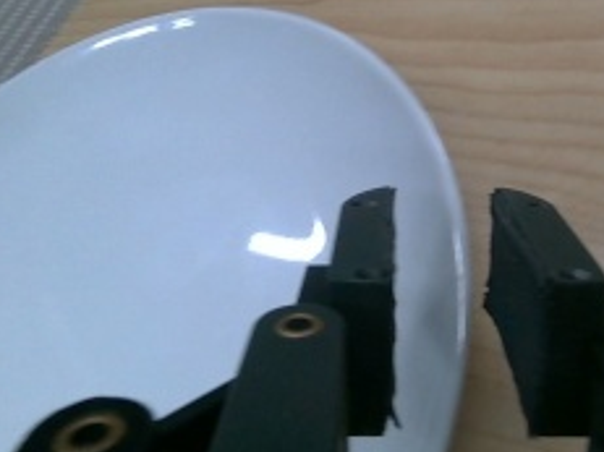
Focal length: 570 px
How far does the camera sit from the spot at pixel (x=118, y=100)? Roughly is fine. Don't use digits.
Twenty centimetres
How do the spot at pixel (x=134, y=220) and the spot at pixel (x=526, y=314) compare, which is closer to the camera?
The spot at pixel (x=526, y=314)
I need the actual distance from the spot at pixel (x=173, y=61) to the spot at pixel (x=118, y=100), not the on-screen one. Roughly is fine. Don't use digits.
Two centimetres
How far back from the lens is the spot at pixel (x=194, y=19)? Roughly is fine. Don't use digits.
Nineteen centimetres
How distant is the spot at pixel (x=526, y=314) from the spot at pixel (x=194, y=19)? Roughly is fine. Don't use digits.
Fifteen centimetres
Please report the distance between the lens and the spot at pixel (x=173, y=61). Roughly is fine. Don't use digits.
Nineteen centimetres
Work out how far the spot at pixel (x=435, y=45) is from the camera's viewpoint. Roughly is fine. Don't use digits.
Eighteen centimetres
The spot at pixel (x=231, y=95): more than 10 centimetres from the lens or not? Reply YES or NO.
YES
